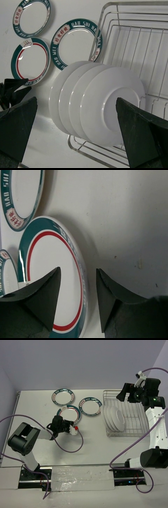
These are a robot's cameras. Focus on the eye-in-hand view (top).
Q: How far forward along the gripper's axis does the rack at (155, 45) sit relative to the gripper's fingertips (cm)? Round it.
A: About 26 centimetres.
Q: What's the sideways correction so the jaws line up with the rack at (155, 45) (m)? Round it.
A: Right by 0.22 metres.
